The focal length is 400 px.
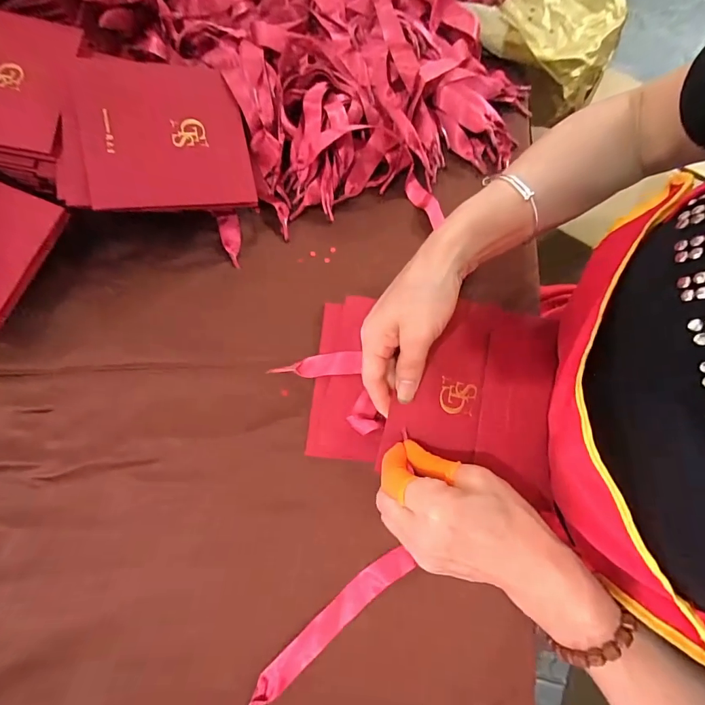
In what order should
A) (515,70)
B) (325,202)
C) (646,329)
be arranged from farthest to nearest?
(515,70) → (325,202) → (646,329)

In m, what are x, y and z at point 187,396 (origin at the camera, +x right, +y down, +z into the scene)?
(-0.146, 0.039, 0.354)

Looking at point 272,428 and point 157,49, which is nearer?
point 272,428

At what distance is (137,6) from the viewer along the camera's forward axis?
16.55 inches

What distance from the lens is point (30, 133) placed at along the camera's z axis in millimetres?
357

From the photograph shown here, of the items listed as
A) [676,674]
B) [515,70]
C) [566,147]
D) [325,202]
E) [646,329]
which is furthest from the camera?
[515,70]

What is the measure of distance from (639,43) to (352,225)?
135.0 cm

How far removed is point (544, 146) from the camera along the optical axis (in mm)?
300

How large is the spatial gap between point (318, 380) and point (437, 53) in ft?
1.224

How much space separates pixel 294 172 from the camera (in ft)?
1.320

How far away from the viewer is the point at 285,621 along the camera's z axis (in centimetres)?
32.0

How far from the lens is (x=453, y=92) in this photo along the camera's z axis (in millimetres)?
414

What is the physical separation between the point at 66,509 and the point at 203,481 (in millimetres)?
111

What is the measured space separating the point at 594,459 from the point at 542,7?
0.545m

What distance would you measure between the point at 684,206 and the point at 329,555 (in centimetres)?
33.3

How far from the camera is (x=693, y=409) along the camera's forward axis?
0.165 metres

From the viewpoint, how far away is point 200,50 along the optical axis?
40.1cm

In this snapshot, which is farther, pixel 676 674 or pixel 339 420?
pixel 339 420

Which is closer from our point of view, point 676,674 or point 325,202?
point 676,674

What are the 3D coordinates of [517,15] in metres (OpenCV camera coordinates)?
(0.194, -0.395, 0.469)

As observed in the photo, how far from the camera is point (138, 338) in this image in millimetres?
373

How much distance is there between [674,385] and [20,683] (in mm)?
469

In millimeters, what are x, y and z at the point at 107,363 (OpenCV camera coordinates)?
(-223, 10, 365)
